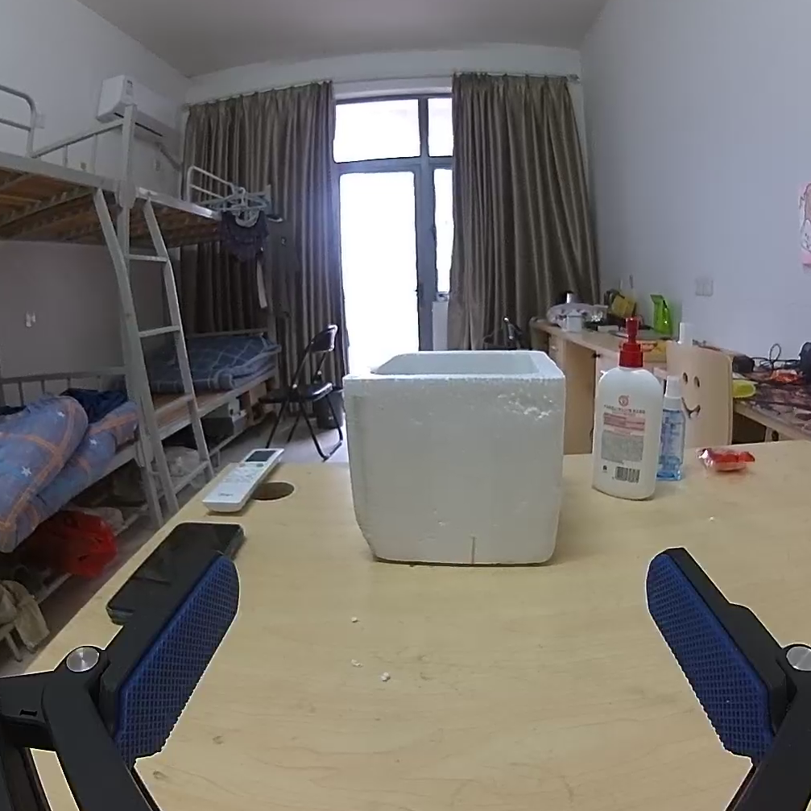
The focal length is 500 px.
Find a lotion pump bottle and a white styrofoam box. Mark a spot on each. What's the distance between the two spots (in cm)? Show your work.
Lotion pump bottle: at (625, 424), depth ≈ 50.0 cm
White styrofoam box: at (453, 457), depth ≈ 38.0 cm
Offset across the image ≈ 18.6 cm
Depth offset = 50.0 − 38.0 = 12.0 cm
Straight-line distance = √(offset across the image² + depth offset²) = √(18.6² + 12.0²) = 22.1 cm
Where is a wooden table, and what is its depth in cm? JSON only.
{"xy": [439, 733], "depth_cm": 22.8}
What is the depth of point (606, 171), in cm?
313.1
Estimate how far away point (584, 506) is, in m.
0.508
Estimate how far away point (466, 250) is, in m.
3.566
